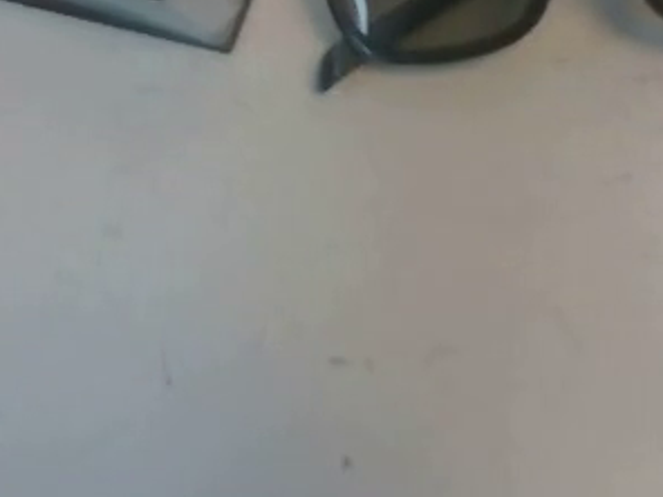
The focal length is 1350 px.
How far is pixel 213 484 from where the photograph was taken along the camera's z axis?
36.1 cm

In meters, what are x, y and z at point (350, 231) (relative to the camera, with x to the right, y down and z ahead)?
(0.005, -0.005, 0.364)

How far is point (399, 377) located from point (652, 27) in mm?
108

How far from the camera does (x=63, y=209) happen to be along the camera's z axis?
0.407 metres

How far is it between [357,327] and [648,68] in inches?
3.89

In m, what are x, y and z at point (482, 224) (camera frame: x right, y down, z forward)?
(0.039, -0.006, 0.348)

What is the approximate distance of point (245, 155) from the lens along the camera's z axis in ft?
1.262

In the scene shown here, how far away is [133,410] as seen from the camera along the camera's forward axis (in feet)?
1.243

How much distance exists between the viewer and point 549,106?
0.348m

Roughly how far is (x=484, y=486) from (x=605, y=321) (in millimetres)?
49

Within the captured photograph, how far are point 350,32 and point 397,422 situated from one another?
0.105 m

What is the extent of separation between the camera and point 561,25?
352mm

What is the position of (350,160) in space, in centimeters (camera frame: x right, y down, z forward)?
(0.5, -2.4, 37.0)

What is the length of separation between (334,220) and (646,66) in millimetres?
90

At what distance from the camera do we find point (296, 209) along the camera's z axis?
1.224 feet

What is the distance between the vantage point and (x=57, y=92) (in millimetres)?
420

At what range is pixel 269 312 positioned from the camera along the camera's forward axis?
368 millimetres

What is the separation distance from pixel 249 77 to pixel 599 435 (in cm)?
14.5
